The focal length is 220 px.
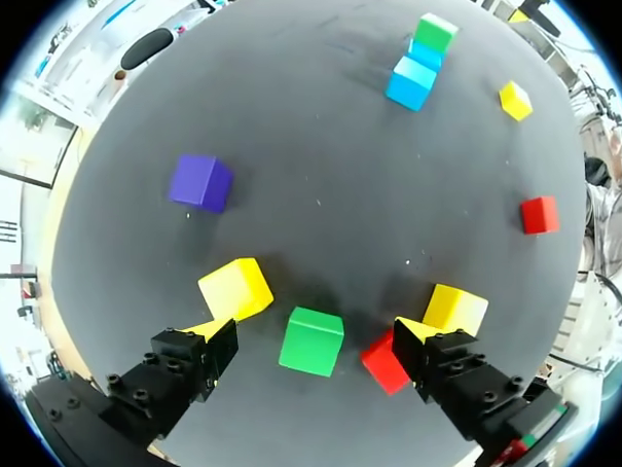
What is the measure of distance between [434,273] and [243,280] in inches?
4.85

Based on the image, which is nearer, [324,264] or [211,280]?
[211,280]

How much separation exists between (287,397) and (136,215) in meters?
0.20

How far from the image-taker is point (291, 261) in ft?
0.45

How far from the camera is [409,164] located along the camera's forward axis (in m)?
0.14

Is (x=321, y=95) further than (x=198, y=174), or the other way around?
(x=321, y=95)

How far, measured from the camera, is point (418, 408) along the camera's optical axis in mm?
119

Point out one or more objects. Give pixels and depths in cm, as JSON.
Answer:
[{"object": "purple cube", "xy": [200, 183], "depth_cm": 11.7}, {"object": "small matte green cube", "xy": [311, 345], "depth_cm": 10.3}, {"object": "yellow cube", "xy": [238, 289], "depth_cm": 10.9}, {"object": "red cube", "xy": [385, 364], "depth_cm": 10.4}]

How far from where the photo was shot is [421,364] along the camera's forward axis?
6.9 cm

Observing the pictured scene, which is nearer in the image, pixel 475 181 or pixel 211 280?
pixel 211 280

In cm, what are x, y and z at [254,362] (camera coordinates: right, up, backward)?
(-4.1, -9.3, -13.3)

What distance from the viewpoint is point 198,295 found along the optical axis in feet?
0.46

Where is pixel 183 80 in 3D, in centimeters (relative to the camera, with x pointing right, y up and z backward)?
(-14.2, 17.1, -16.4)

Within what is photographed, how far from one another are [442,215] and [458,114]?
10.4cm

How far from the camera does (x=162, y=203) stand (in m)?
0.15

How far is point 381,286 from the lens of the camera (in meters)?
0.13

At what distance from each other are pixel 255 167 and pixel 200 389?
5.43 inches

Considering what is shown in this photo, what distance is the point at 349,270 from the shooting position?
5.32 inches
